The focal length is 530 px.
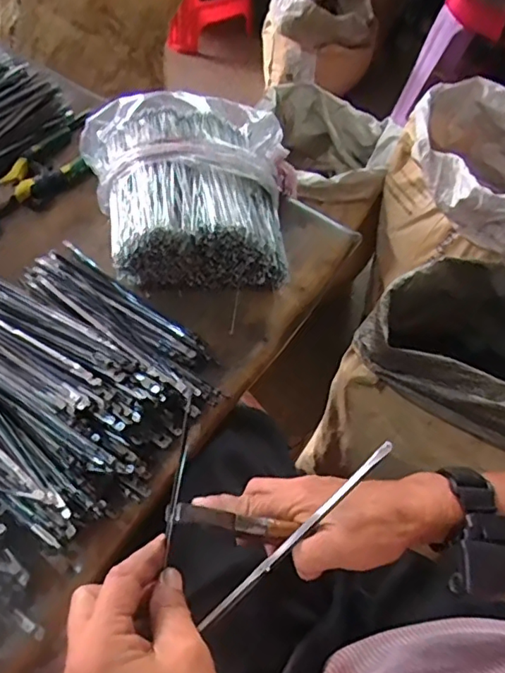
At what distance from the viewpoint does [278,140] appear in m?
0.605

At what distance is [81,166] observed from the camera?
610 mm

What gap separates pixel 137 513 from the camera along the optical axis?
42.7cm

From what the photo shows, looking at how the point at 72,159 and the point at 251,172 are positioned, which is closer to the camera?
the point at 251,172

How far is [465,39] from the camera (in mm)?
1561

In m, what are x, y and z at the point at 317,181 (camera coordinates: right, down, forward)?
(0.113, -0.267, 0.923)

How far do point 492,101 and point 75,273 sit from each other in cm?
82.0

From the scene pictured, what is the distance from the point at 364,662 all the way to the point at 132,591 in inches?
8.67

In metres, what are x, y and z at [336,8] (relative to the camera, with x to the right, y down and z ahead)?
(0.273, -1.073, 1.747)

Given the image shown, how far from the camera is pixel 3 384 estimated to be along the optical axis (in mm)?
430

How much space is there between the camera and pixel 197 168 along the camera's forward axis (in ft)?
1.714

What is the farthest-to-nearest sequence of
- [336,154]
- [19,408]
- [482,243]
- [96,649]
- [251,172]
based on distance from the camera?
[336,154]
[482,243]
[251,172]
[19,408]
[96,649]

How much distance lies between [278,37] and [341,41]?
0.662 ft

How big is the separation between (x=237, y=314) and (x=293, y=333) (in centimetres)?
6.4

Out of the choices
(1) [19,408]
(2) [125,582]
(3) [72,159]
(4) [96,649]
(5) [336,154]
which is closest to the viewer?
(4) [96,649]

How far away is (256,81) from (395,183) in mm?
1400

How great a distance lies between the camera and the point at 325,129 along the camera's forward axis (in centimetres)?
116.6

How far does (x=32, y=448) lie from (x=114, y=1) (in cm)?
91.2

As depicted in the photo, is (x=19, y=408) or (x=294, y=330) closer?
(x=19, y=408)

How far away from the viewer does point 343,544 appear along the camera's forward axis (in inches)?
13.34

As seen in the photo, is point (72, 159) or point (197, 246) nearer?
point (197, 246)

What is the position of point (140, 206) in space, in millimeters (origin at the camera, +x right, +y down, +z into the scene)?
(-104, -121, 495)

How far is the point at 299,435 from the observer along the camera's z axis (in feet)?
3.866
